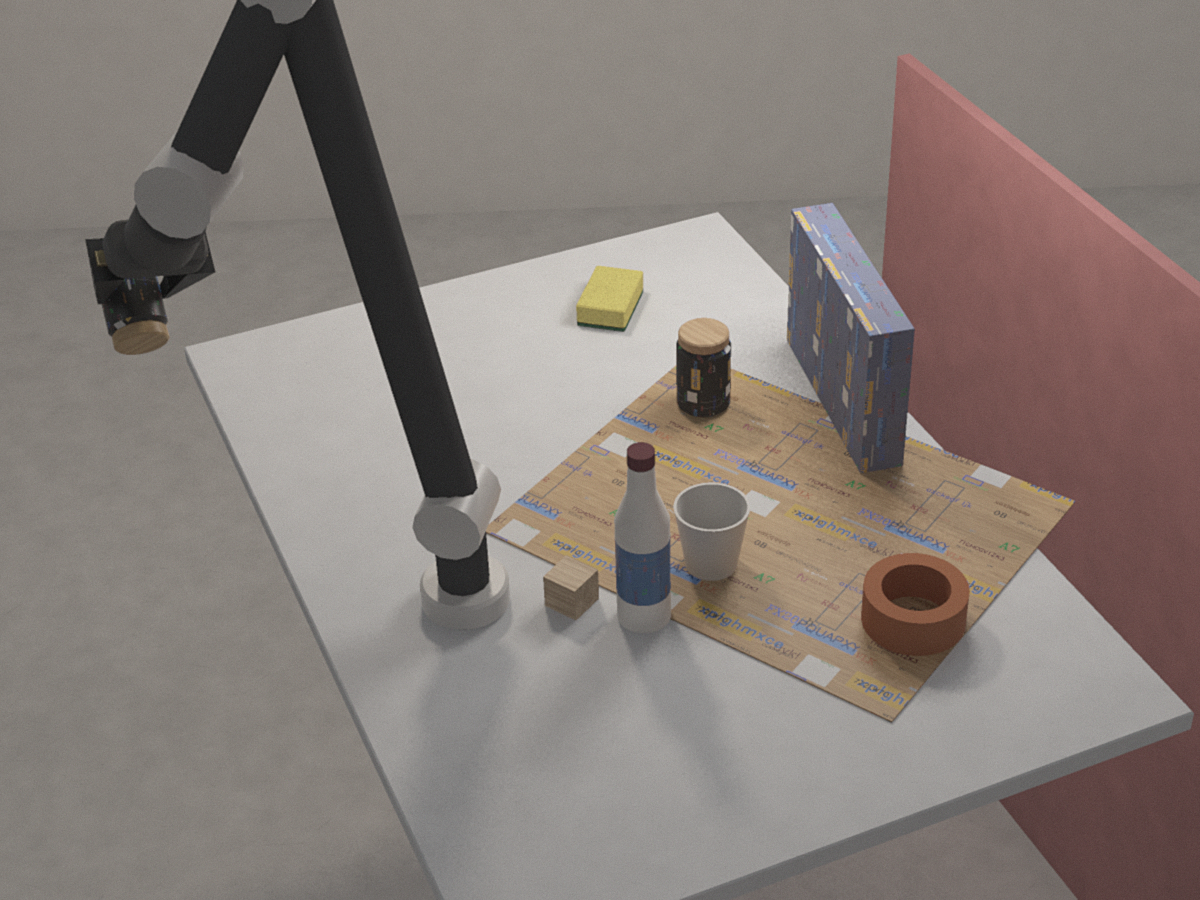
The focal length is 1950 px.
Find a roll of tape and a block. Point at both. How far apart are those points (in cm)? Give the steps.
Roll of tape: at (912, 624), depth: about 207.9 cm
Block: at (571, 587), depth: about 214.8 cm
Difference in the image plane: about 36.6 cm
Depth difference = 214.8 - 207.9 = 6.9 cm
Straight-line distance = sqrt(difference in the image plane^2 + depth difference^2) = sqrt(36.6^2 + 6.9^2) = 37.2 cm
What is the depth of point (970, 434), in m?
2.942
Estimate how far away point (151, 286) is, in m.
2.023
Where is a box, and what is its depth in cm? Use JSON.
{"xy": [849, 337], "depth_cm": 230.9}
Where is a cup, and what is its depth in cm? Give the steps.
Location: (711, 528)
Edges: (712, 483), (712, 580)
Span in the image = 580 - 483 = 97 px
Actual span: about 11.1 cm
Depth = focal length * actual span / span in the image = 1950 * 11.1 / 97 = 223.1 cm
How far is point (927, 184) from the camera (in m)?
2.860
